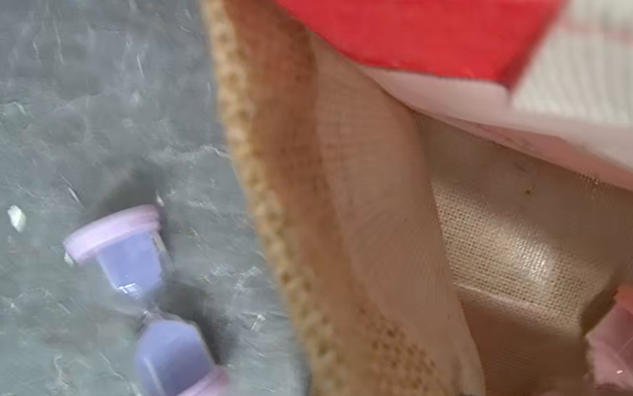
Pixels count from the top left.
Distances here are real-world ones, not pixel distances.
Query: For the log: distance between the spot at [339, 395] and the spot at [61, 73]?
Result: ~0.290 m
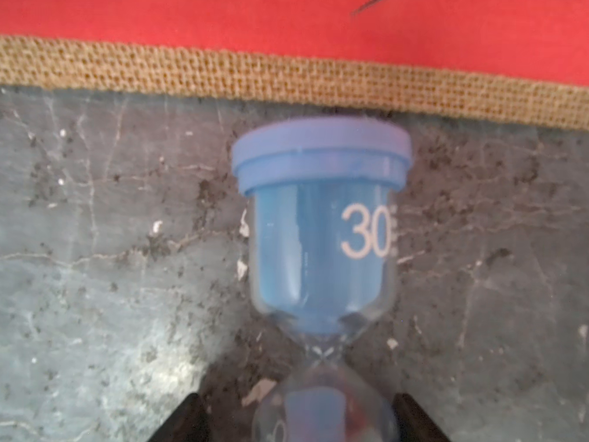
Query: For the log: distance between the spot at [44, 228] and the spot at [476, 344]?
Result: ~0.146 m
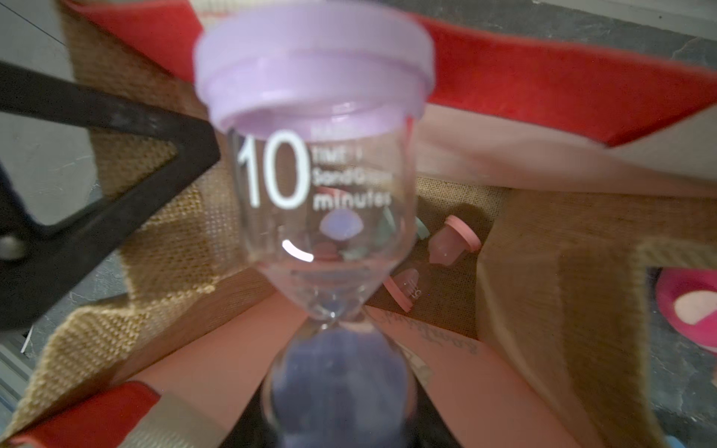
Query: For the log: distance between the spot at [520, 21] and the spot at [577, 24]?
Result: ~0.064 m
